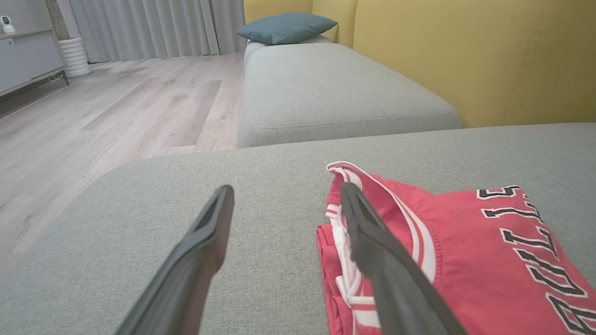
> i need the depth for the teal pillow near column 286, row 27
Depth: 159.2 cm.
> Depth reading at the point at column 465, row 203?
25.7 cm from the camera.
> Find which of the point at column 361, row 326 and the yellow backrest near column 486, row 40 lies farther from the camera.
Probably the yellow backrest near column 486, row 40.
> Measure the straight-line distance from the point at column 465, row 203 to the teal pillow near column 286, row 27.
It's about 160.3 cm.
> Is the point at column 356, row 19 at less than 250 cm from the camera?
Yes
